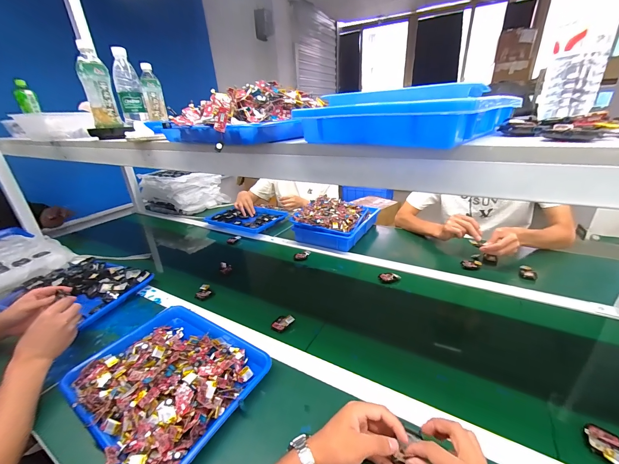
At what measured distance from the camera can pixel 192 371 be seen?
1.542 ft

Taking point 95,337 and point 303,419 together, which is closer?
point 303,419

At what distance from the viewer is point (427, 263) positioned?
926mm

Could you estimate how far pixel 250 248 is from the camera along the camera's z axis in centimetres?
105.1

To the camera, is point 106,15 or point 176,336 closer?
point 176,336

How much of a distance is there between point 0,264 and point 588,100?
1399 millimetres

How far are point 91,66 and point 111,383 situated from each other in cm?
68.1

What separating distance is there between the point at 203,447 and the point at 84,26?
145.9 cm

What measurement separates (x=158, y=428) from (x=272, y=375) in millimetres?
185

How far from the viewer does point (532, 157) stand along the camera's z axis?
0.870 feet

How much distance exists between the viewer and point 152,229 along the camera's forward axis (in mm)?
1411

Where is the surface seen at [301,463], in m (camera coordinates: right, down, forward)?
(-0.010, 0.285, 0.327)

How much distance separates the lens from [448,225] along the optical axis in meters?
0.833

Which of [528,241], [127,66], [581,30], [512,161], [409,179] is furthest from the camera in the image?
[528,241]

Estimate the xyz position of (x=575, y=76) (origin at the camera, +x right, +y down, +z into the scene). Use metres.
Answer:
(0.416, -0.244, 0.415)

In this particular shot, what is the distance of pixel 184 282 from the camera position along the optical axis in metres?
1.629

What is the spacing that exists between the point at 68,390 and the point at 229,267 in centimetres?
43.7

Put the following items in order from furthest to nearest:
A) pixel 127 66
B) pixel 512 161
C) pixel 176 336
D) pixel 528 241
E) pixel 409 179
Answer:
1. pixel 528 241
2. pixel 127 66
3. pixel 176 336
4. pixel 409 179
5. pixel 512 161

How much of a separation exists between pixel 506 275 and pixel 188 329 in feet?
2.876

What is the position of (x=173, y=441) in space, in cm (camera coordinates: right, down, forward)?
(-19.8, 30.5, 38.6)

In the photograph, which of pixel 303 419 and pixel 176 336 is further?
pixel 176 336

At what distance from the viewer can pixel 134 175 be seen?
50.46 inches

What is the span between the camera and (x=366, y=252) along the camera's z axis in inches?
41.37
